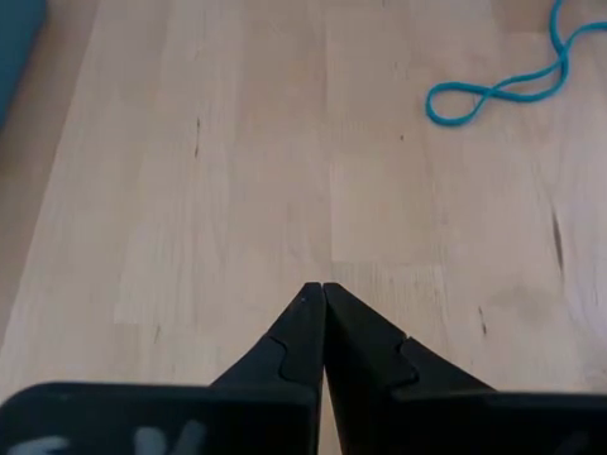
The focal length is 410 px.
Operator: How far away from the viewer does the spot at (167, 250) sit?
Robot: It's roughly 180 millimetres from the lens.
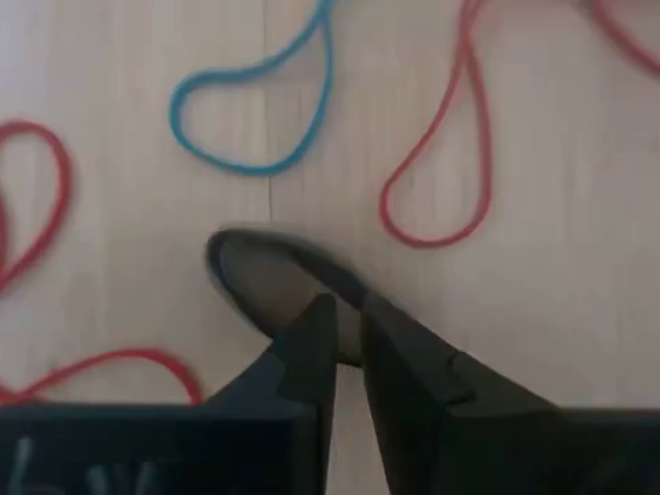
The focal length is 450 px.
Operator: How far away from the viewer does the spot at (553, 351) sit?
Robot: It's roughly 124 millimetres from the lens.
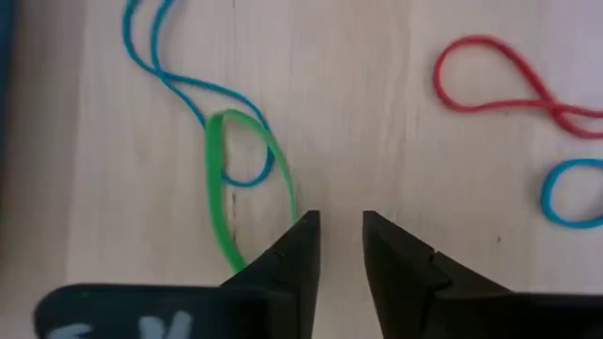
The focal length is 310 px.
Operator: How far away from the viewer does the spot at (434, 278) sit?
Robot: It's roughly 61 millimetres from the lens.
